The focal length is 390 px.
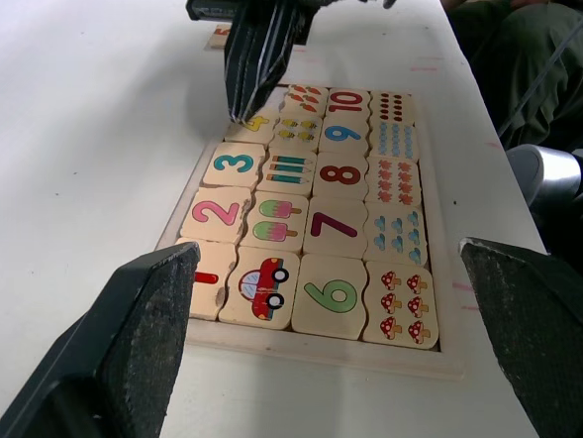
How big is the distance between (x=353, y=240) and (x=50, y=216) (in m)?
0.146

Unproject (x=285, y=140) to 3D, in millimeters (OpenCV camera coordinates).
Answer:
(-3, -47, 231)

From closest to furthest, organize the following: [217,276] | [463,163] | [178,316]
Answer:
1. [178,316]
2. [217,276]
3. [463,163]

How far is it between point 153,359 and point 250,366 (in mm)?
77

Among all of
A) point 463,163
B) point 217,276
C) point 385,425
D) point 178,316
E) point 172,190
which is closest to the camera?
point 178,316

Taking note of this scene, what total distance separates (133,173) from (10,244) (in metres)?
0.065

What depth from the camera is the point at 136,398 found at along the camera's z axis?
6.4 centimetres

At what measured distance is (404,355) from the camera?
14.6cm

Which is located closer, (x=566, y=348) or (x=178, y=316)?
(x=566, y=348)

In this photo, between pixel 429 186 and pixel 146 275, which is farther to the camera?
pixel 429 186

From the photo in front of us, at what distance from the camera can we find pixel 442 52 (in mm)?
321

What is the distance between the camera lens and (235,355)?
0.474ft

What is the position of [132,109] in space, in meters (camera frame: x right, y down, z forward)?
(-0.104, -0.072, 0.255)

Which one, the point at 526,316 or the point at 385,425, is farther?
the point at 385,425

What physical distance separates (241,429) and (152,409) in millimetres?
68

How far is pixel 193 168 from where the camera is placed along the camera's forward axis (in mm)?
214

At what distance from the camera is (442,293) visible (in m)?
0.164

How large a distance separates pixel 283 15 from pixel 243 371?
18.0cm

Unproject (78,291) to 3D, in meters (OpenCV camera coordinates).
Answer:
(-0.088, 0.030, 0.161)

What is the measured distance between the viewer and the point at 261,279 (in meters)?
0.164

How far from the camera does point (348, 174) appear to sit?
0.690ft

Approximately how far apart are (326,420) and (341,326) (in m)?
0.034

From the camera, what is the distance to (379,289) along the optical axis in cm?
16.3
